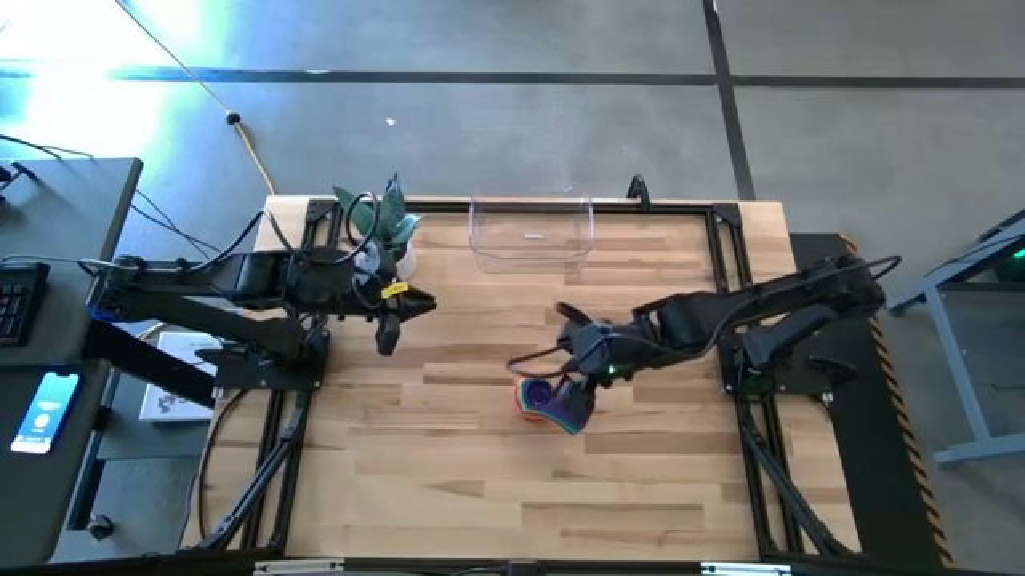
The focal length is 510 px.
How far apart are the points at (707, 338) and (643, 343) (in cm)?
7.6
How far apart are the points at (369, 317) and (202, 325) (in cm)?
29.5
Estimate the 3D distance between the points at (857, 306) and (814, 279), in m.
0.074
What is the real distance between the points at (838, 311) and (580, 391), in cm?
35.0
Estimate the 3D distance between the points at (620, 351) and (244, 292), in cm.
48.4
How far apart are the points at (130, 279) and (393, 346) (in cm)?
35.8
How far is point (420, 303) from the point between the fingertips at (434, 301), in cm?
3.5
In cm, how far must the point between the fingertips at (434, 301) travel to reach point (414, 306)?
4.5
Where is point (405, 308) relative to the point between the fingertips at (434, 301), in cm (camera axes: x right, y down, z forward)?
-3.8, 0.9, -3.7
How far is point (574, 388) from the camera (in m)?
0.704
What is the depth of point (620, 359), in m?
0.629
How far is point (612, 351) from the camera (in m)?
0.614
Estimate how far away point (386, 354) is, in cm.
72.1
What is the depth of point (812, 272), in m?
0.634
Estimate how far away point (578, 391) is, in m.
0.708
